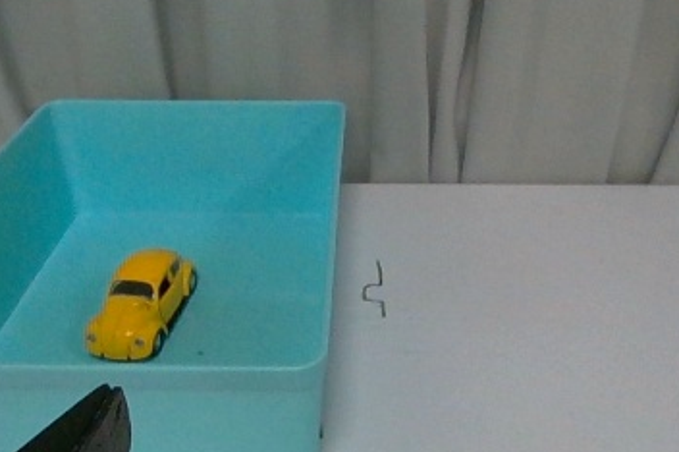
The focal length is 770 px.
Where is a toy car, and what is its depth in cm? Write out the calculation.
Location: (155, 281)
Endpoints: (108, 288), (170, 324)
Apparent size = √((170 − 108)² + (324 − 288)²) = 72 px
Actual size ≈ 4.4 cm
Distance from the camera = focal length × actual size ÷ apparent size = 770 × 4.4 ÷ 72 = 47.1 cm
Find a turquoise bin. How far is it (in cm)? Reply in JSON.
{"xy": [26, 257], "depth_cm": 54.9}
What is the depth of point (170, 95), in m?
0.619
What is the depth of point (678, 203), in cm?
69.0
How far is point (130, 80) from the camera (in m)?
0.611
